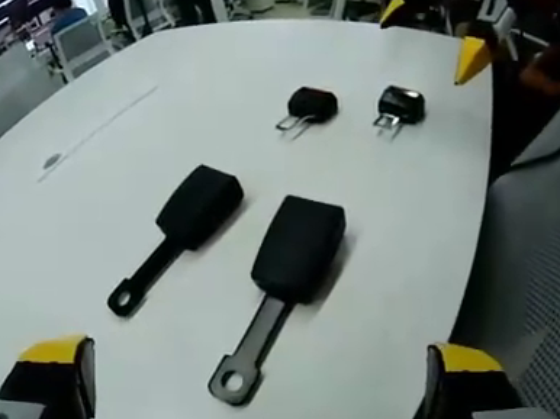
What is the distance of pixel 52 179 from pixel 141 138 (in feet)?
0.493

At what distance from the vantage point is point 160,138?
365mm

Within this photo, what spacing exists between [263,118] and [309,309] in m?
0.243

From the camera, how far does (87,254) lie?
0.833 ft

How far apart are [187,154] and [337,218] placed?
0.200 m

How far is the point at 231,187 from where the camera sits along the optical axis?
26.0 cm

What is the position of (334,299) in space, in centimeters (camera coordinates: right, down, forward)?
(3.8, 6.2, 20.3)

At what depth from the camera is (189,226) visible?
0.781ft

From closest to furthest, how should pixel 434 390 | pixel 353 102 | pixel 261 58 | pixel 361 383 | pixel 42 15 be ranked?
pixel 434 390 → pixel 361 383 → pixel 353 102 → pixel 261 58 → pixel 42 15

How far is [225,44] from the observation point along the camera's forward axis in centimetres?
59.8

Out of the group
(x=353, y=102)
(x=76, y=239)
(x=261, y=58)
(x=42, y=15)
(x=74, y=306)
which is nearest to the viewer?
(x=74, y=306)

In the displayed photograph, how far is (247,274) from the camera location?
0.225 metres

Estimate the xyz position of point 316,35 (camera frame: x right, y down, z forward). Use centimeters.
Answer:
(8.3, -35.8, 55.9)

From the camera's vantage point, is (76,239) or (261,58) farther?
(261,58)

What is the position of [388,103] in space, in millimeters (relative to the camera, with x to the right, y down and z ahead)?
(128, -121, 327)

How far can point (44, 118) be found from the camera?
0.530m

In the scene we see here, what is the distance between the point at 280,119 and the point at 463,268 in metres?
0.257

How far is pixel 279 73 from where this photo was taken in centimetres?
44.3

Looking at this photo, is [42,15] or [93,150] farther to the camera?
[42,15]

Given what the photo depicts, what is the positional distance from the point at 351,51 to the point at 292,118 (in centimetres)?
23.9

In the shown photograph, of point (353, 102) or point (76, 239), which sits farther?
point (353, 102)

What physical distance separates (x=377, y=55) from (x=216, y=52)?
1.049ft

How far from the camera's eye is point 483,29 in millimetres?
198
